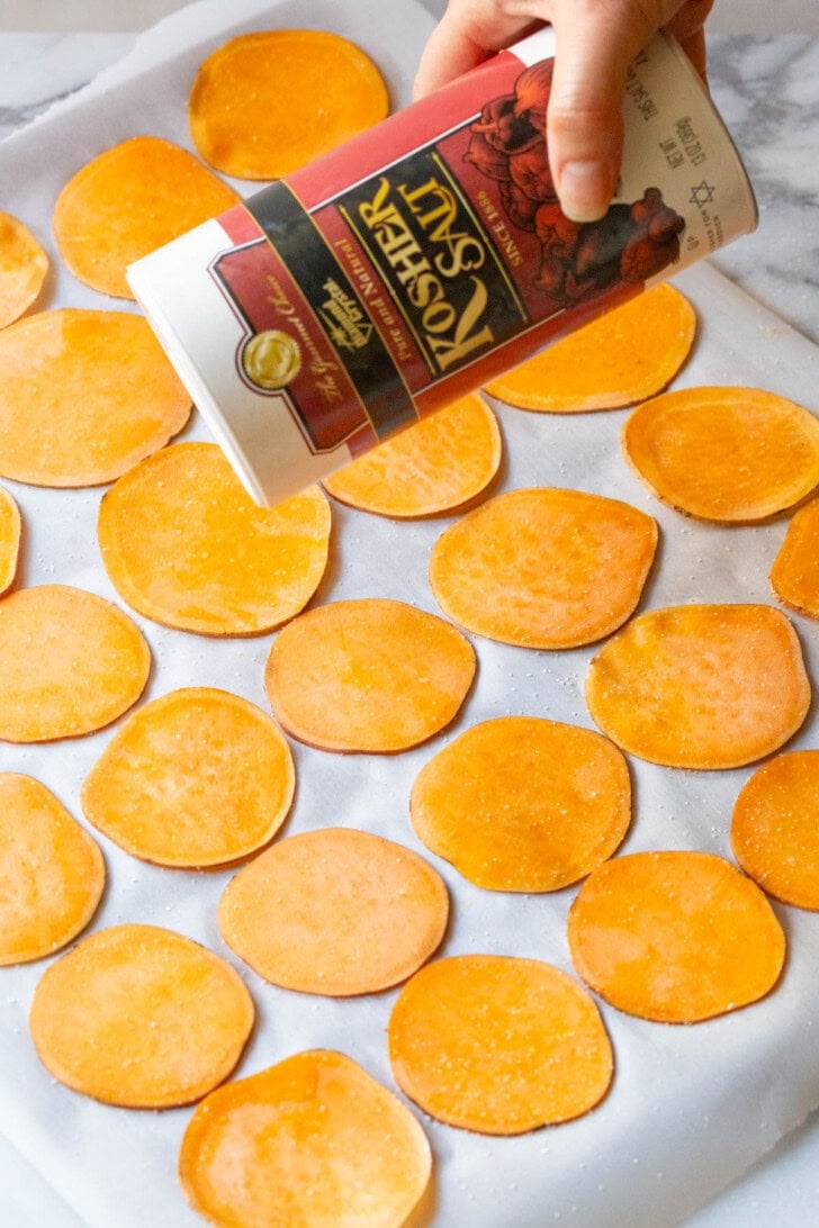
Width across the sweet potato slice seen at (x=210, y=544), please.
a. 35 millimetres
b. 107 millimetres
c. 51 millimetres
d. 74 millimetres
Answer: d.
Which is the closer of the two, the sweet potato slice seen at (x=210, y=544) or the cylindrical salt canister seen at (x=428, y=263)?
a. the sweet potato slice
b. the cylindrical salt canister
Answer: b.
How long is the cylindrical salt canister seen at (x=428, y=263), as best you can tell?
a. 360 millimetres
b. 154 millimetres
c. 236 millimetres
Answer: b.
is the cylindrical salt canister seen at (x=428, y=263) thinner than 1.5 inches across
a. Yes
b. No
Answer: b.
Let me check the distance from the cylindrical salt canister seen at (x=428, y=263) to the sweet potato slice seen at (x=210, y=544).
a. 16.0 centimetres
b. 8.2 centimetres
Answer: a.
